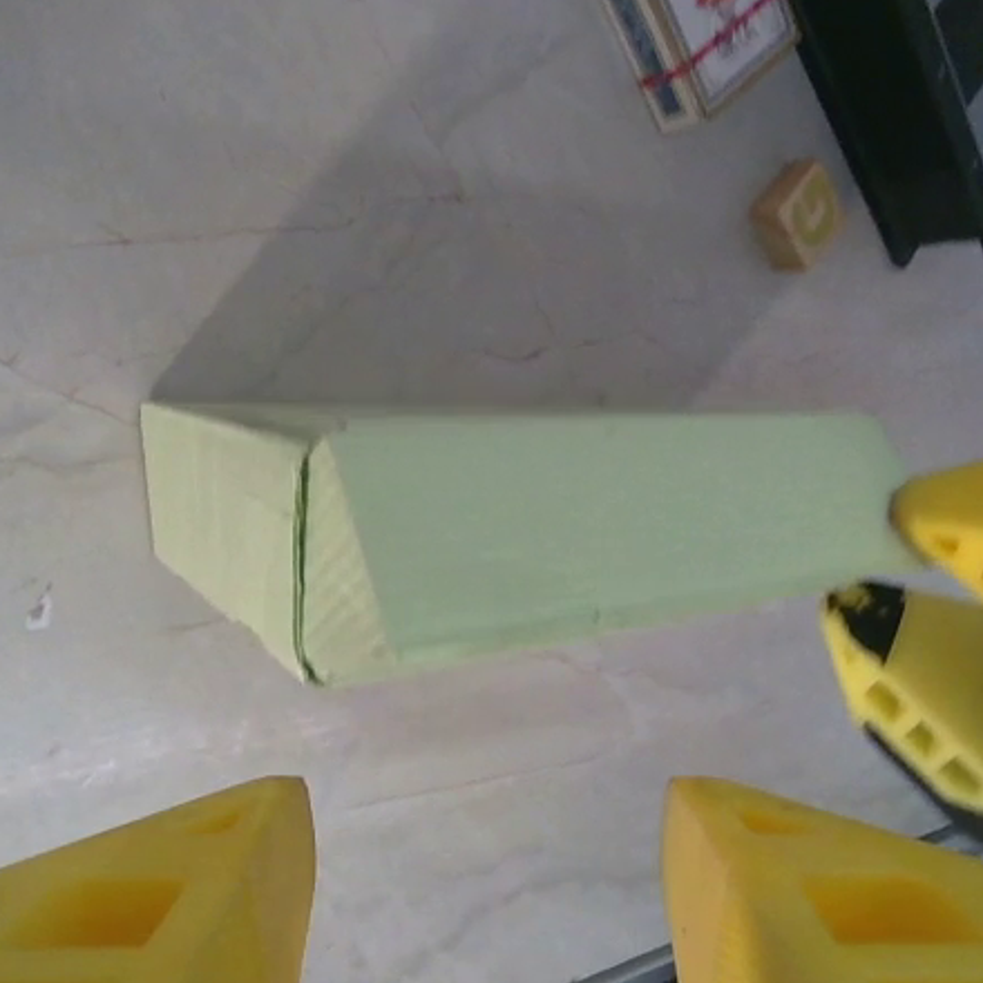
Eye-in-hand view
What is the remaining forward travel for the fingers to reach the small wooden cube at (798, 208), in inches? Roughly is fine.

10 inches.

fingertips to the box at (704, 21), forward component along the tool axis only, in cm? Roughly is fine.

24 centimetres.

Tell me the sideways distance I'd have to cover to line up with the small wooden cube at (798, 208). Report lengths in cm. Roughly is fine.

12 centimetres to the right.

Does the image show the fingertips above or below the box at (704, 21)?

Below.

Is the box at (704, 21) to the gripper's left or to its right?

Right.

